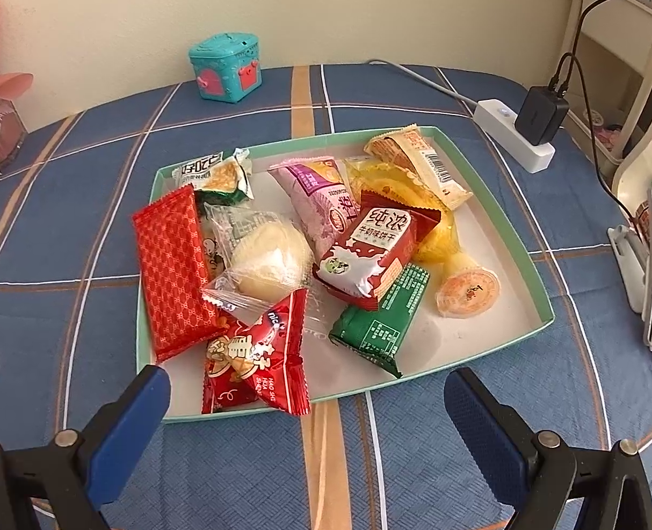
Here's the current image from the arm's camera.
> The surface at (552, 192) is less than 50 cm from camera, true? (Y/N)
Y
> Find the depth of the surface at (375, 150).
30.7 cm
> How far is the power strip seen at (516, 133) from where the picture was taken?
33.5 cm
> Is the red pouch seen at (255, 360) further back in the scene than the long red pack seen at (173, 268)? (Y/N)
N
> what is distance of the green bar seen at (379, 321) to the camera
20.6 cm
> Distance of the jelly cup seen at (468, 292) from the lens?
21.8 cm
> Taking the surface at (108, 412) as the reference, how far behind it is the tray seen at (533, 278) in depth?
15.9 cm
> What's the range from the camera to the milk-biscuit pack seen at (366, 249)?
20.5 cm
